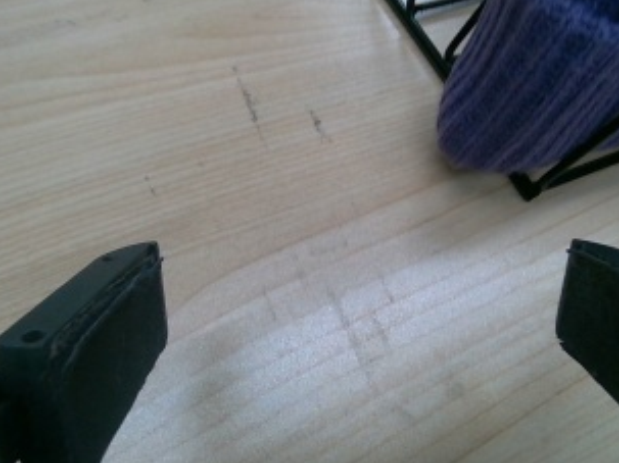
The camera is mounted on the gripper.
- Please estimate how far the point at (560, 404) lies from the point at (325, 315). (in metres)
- 0.072 m.
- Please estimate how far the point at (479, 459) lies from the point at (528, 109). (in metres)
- 0.095 m.
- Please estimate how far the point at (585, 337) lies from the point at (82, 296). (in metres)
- 0.090 m.
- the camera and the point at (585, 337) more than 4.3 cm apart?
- Yes.
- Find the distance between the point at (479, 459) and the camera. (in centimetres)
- 11.8 cm.
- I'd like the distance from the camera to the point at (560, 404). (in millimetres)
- 124 mm.
